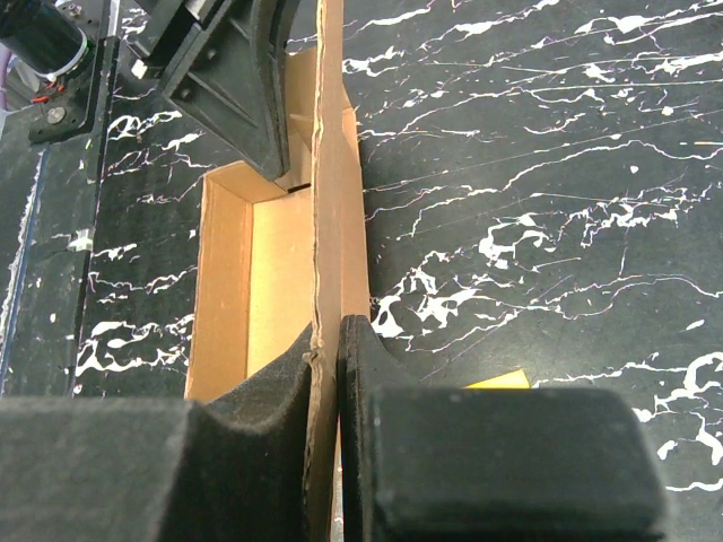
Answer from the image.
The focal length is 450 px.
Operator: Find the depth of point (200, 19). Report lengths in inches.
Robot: 9.2 inches
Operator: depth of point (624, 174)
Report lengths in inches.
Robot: 11.0 inches
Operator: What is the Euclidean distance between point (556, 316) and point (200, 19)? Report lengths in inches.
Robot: 10.2 inches
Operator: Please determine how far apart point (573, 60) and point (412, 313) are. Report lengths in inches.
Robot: 8.6 inches
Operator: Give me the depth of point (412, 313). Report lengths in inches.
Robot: 11.1 inches
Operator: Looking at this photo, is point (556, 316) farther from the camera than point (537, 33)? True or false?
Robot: false
